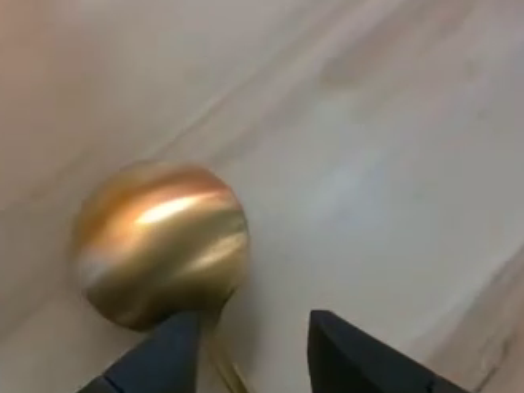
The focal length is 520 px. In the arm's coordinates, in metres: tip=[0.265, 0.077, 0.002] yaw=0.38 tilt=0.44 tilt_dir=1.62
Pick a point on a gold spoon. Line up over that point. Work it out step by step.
Gold spoon: pixel (161, 241)
Going straight down, the gripper lands at: (244, 329)
Gap right in the image ≈ -0.021 m
Gap up in the image ≈ 0.020 m
Image right, in the arm's axes = (cos(yaw), sin(yaw)) = (cos(0.38), sin(0.38)) = (0.929, 0.371)
Image up, in the arm's axes = (-sin(yaw), cos(yaw)) = (-0.371, 0.929)
Move = gap right · image right + gap up · image up = -0.021 · (0.929, 0.371) + 0.020 · (-0.371, 0.929) = (-0.027, 0.011) m
Goal = tip + move = (0.265, 0.077) + (-0.027, 0.011) = (0.238, 0.088) m
Distance to move = √((-0.027)² + 0.011²) = 0.029 m
Lined up before the move (within 0.02 m)? 0.029 ≥ 0.02, so no
